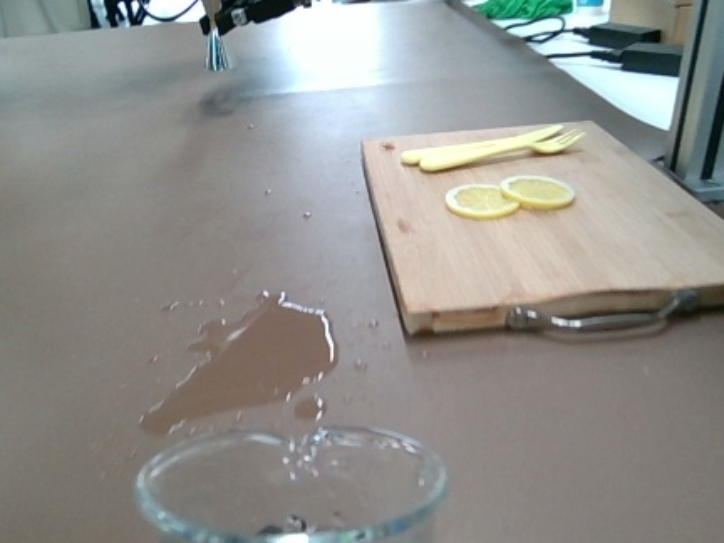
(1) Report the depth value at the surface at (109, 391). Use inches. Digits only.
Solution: 14.3
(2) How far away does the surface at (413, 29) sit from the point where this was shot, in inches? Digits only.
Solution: 51.3
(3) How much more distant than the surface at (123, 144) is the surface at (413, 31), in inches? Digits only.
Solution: 20.4
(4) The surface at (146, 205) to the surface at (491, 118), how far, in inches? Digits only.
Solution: 15.7
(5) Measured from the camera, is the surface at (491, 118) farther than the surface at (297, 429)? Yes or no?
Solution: yes
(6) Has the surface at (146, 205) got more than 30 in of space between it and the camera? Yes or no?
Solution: no
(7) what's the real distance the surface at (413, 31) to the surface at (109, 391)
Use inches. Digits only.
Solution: 43.0
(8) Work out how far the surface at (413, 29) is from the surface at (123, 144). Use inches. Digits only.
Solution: 28.9
